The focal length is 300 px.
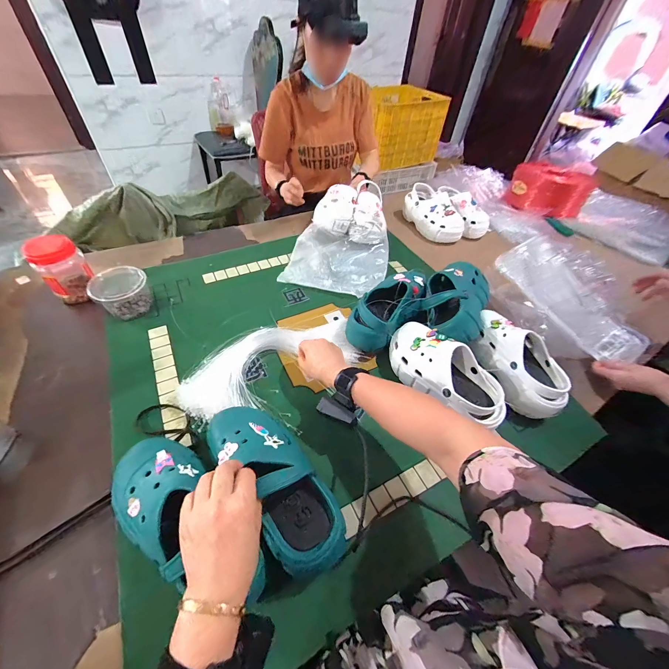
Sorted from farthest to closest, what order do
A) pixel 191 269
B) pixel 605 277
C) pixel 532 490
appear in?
pixel 191 269, pixel 605 277, pixel 532 490

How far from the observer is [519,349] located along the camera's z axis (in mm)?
576

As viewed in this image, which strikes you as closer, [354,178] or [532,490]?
[532,490]

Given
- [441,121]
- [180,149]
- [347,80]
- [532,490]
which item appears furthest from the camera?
[180,149]

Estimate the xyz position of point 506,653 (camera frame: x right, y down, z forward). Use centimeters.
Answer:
(12.8, 23.7, 22.0)

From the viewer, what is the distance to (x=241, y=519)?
0.950ft

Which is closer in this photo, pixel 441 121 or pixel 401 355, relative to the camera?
pixel 401 355

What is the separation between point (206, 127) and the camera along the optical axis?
2246 mm

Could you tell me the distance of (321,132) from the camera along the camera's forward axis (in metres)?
1.015

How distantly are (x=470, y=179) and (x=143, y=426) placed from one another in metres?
1.321

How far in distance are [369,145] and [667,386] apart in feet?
3.460

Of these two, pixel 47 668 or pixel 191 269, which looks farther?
pixel 191 269

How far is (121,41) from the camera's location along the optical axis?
1.768m

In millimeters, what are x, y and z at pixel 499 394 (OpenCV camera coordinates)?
(295, 108, 529)

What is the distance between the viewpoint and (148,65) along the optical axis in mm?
1902

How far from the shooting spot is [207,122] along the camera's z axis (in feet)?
7.325

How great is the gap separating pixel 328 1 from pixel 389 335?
2.843 ft

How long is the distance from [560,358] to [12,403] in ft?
3.715

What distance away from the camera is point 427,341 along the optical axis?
594 millimetres

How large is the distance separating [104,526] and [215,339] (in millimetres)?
361

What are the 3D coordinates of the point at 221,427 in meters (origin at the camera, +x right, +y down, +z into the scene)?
(-0.172, 0.141, 0.452)

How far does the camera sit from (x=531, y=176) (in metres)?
1.146

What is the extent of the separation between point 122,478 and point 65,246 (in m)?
0.555
